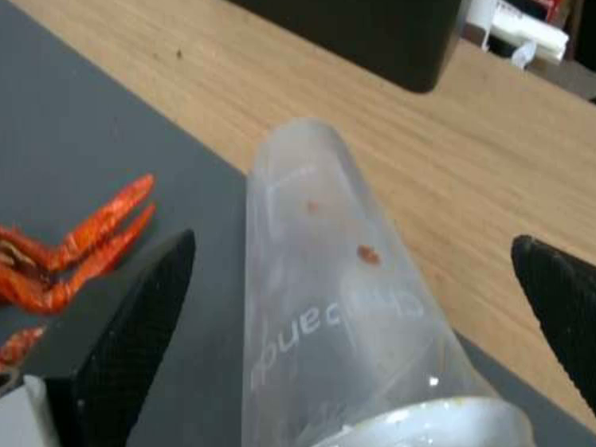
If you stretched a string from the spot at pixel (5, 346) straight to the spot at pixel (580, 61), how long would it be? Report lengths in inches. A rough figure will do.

Approximately 100 inches.

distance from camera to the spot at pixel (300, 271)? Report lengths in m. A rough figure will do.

Approximately 0.12 metres.

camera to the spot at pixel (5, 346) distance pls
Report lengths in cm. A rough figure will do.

Approximately 16 centimetres.

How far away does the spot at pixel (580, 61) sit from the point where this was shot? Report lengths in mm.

Approximately 1976 millimetres.

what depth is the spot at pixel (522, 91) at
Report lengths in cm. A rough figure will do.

Approximately 33 centimetres.

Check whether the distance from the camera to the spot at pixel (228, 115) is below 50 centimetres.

Yes.

